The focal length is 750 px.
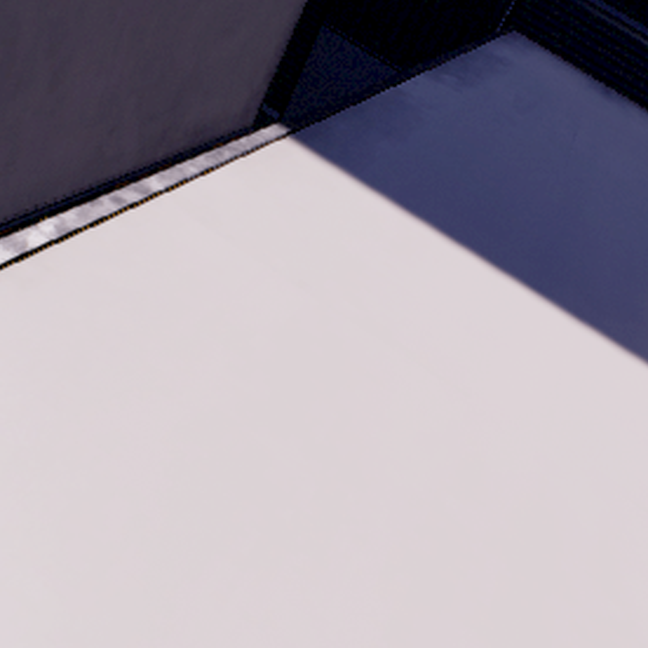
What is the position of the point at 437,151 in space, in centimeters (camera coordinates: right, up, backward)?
(58, 86, -364)

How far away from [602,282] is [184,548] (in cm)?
249

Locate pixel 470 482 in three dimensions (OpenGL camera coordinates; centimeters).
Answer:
(35, -37, -178)

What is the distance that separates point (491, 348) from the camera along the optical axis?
2.33m

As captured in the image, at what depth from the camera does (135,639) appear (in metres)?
1.16

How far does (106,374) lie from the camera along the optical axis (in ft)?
5.07

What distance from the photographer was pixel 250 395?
1.68m

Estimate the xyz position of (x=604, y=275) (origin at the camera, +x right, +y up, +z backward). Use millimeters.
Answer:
(1287, 226, -3329)

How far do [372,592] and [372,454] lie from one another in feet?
1.17

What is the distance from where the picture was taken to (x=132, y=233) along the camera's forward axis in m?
1.96

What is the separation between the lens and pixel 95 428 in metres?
1.43

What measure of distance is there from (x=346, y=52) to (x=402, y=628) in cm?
919

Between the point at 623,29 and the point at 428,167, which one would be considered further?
the point at 623,29

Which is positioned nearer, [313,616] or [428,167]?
[313,616]

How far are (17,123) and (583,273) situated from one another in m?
4.26

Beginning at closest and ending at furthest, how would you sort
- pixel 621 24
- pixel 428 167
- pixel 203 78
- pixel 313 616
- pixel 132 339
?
pixel 313 616
pixel 132 339
pixel 428 167
pixel 203 78
pixel 621 24

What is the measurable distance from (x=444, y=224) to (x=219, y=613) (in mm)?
2018

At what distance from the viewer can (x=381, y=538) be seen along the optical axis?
152 centimetres

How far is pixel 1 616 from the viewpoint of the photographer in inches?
43.6

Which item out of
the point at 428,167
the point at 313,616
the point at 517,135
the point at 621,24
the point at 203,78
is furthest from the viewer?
the point at 621,24

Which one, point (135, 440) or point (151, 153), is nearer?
point (135, 440)

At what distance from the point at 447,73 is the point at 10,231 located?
375 cm

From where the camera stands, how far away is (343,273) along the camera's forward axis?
2.28m
